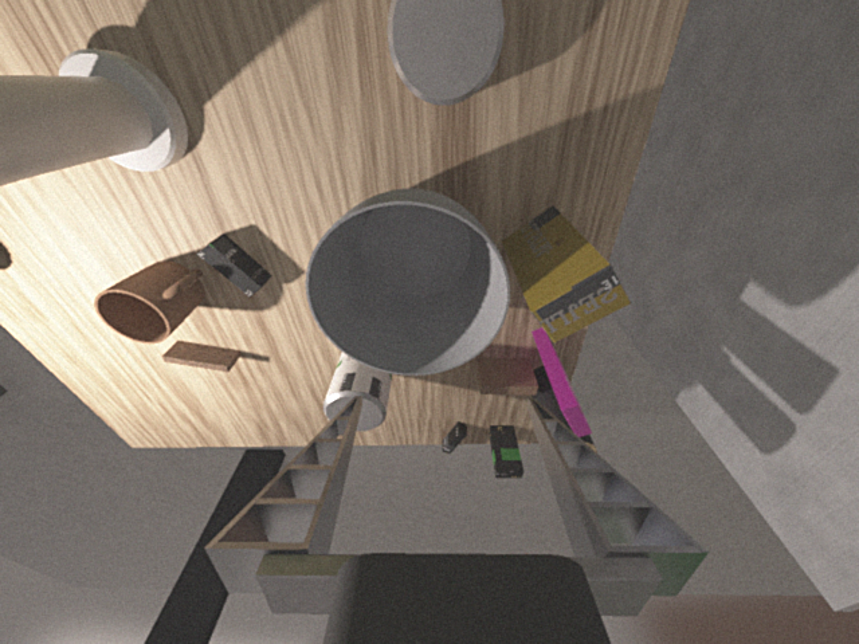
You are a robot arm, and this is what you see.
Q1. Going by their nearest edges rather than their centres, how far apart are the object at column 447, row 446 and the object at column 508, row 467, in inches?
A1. 1.6

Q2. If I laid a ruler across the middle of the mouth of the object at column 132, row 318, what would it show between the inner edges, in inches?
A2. 2.6

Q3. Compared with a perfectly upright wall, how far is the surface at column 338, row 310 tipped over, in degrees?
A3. 7

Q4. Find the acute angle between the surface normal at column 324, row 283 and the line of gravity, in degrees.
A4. 83

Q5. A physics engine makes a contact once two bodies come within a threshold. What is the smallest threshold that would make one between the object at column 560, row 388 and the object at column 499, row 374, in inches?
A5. 0.8

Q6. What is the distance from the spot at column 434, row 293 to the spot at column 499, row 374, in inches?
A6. 5.8

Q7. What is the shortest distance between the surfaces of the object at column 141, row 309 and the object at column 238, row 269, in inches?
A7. 0.6

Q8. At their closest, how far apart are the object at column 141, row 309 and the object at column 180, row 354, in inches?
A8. 2.5

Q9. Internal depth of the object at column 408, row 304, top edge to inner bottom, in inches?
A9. 4.3

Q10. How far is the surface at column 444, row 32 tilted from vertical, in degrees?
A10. 90

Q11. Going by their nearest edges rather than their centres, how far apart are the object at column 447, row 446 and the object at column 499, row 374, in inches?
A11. 5.3

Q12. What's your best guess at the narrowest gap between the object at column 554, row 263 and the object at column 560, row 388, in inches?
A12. 4.0

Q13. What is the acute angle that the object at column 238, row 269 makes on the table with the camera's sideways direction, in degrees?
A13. 54

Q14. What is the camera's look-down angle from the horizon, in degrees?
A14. 53

